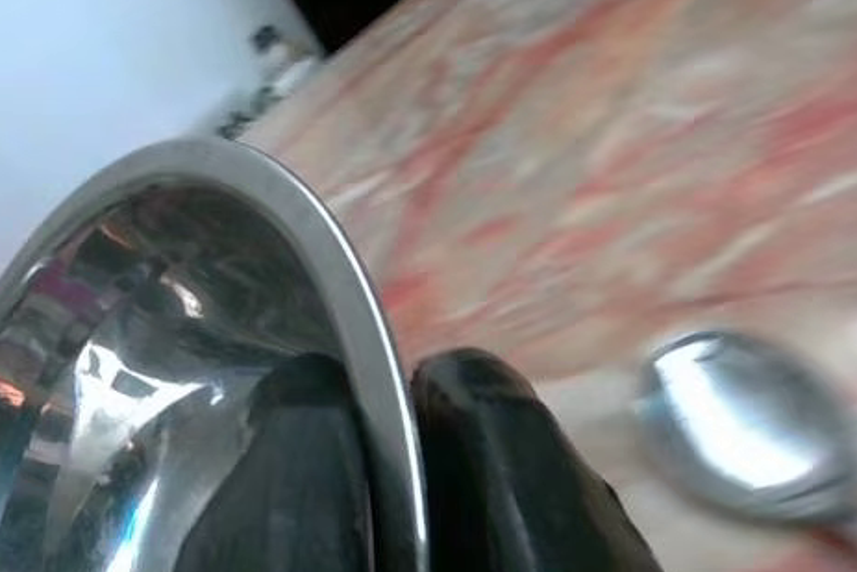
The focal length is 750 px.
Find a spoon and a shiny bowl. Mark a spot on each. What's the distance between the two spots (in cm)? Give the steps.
Spoon: pixel (756, 432), depth ≈ 16.8 cm
Shiny bowl: pixel (119, 467), depth ≈ 16.9 cm
Gap in the image plane ≈ 14.4 cm
Depth gap = 16.9 − 16.8 = 0.1 cm
Total distance = √(gap in the image plane² + depth gap²) = √(14.4² + 0.1²) = 14.4 cm
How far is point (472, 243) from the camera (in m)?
0.354
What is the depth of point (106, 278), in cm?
15.7
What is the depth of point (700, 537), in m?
0.179
